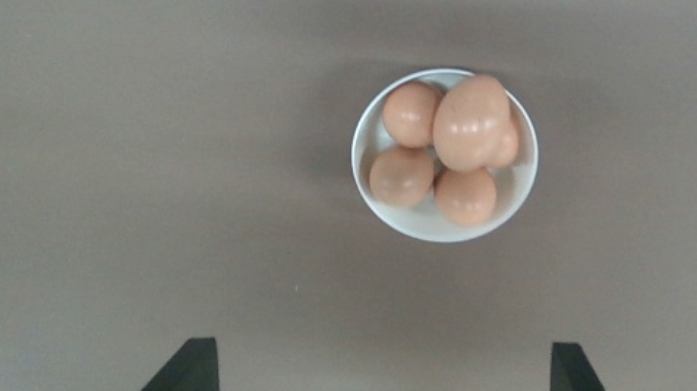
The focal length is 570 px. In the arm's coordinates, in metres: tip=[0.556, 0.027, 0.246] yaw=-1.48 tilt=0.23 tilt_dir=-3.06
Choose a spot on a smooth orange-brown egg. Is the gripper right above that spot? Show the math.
Smooth orange-brown egg: at (401, 170)
Going straight down, the gripper lands at: (406, 137)
Error right in the image ~ -0.004 m
Error up in the image ~ -0.023 m
Image right, in the arm's axes = (cos(yaw), sin(yaw)) = (cos(-1.48), sin(-1.48)) = (0.091, -0.996)
Image up, in the arm's axes = (-sin(yaw), cos(yaw)) = (0.996, 0.091)
Move = error right * image right + error up * image up = -0.004 * (0.091, -0.996) + (-0.023) * (0.996, 0.091) = (-0.023, 0.002) m
Target = tip + move = (0.556, 0.027) + (-0.023, 0.002) = (0.533, 0.029) m
Distance to move = sqrt((-0.023)**2 + 0.002**2) = 0.023 m
Lined up (within 0.02 m)? 0.023 >= 0.02, so no
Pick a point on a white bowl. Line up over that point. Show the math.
White bowl: at (420, 221)
Going straight down, the gripper lands at: (406, 137)
Error right in the image ~ 0.008 m
Error up in the image ~ -0.064 m
Image right, in the arm's axes = (cos(yaw), sin(yaw)) = (cos(-1.48), sin(-1.48)) = (0.091, -0.996)
Image up, in the arm's axes = (-sin(yaw), cos(yaw)) = (0.996, 0.091)
Move = error right * image right + error up * image up = 0.008 * (0.091, -0.996) + (-0.064) * (0.996, 0.091) = (-0.063, -0.014) m
Target = tip + move = (0.556, 0.027) + (-0.063, -0.014) = (0.493, 0.013) m
Distance to move = sqrt((-0.063)**2 + (-0.014)**2) = 0.065 m
Lined up to begin with (within 0.02 m)? 0.065 >= 0.02, so no
